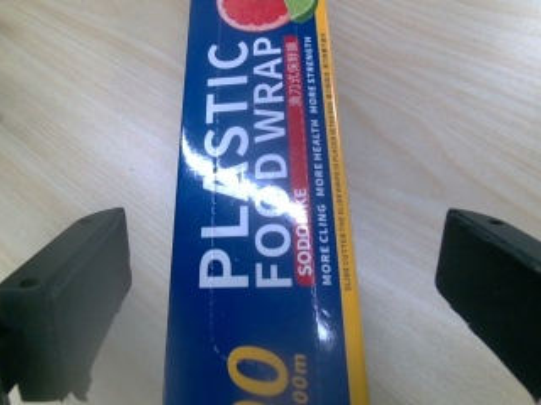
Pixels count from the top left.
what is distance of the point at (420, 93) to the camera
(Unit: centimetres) The camera sees the point at (420, 93) at a depth of 18.1 centimetres.
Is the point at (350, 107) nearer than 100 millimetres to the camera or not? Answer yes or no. no
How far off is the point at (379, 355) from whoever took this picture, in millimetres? Relative to the camera, the point at (379, 355) sits at a depth of 142 millimetres.
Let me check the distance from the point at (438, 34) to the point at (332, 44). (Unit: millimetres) Measured in 3D, the distance from the point at (438, 34) to the point at (332, 44) is 55 millimetres.
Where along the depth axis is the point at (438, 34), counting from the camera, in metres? The point at (438, 34) is at a depth of 0.193 metres.
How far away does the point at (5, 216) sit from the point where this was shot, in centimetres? Seen from the camera, the point at (5, 216) lies at a depth of 16.4 centimetres.
